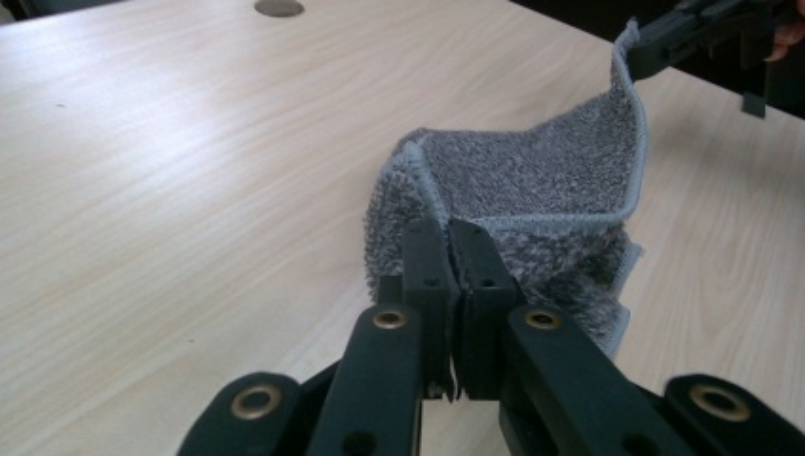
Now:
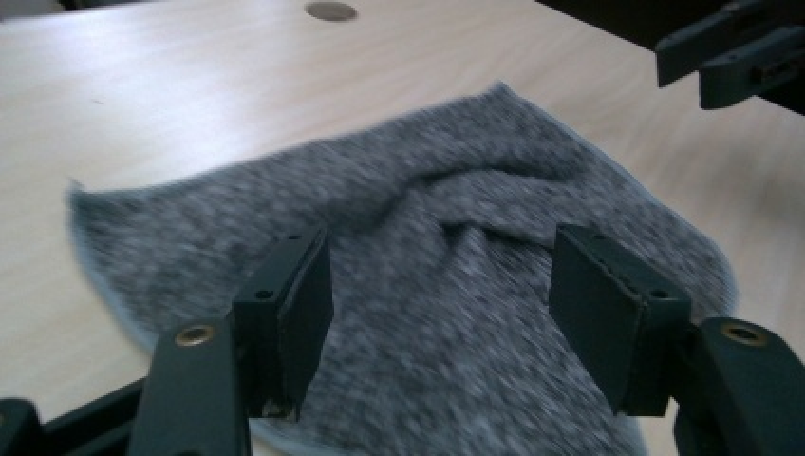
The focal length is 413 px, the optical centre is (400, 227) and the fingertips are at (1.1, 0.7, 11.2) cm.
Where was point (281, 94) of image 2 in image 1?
[235, 88]
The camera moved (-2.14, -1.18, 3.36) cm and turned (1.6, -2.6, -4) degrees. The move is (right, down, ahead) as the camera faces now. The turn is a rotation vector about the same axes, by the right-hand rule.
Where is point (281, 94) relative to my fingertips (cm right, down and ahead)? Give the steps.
In image 1: (235, 88)
Lens distortion: small, but the point shifts too little to triangulate reliably
Depth ≈ 28.1 cm
Right of the camera = (x - centre x) × depth / focal length = (281 - 400) × 28.1 / 413 = -8.1 cm
Down from the camera = (y - centre y) × depth / focal length = (94 - 227) × 28.1 / 413 = -9.0 cm
From the fingertips = (right, down, depth) - fingertips = (-8.1, -9.0, 28.1) - (1.1, 0.7, 11.2) = (-9.2, -9.7, 16.9) cm
Between the fingers? no
